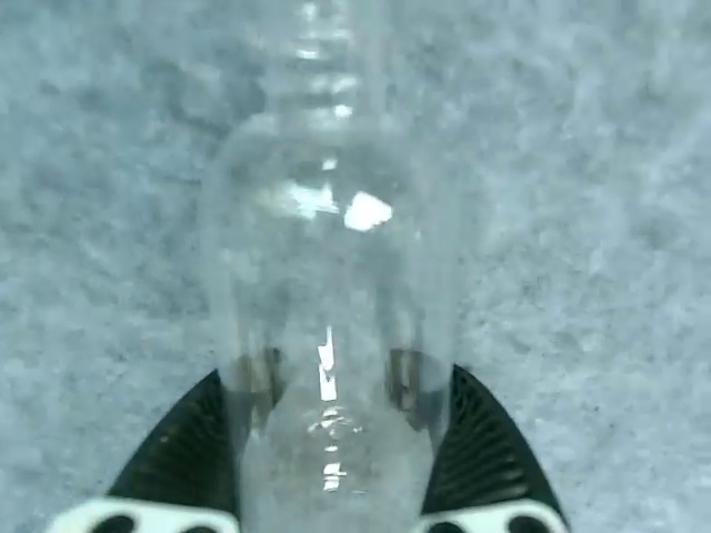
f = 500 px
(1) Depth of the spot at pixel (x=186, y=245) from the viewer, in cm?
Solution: 9.9 centimeters
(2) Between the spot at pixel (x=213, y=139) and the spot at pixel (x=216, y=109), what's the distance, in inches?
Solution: 0.2 inches
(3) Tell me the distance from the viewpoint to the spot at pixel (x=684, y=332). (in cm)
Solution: 9.8 centimeters
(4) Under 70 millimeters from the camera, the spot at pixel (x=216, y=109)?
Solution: No
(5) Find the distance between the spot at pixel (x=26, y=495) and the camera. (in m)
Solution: 0.138 meters
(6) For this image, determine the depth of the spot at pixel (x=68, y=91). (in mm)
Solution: 87 millimeters
